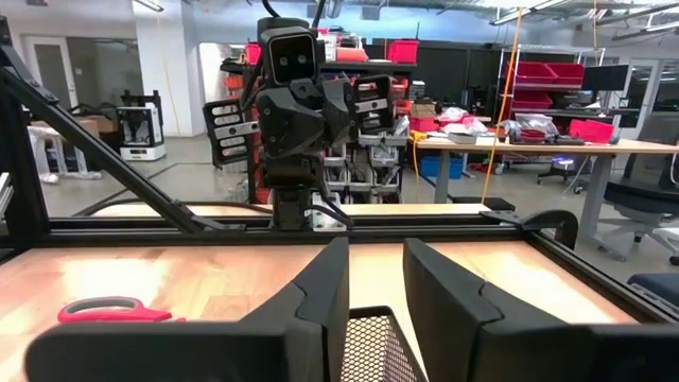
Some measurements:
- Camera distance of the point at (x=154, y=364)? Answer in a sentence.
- Measured from the camera, the point at (x=154, y=364) is 4 cm away.
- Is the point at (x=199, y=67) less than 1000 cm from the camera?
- Yes.
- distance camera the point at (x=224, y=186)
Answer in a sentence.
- The range from the camera to the point at (x=224, y=186) is 335 cm.
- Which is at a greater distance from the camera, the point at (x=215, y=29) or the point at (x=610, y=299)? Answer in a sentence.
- Given the point at (x=215, y=29) and the point at (x=610, y=299), the farther one from the lens is the point at (x=215, y=29).
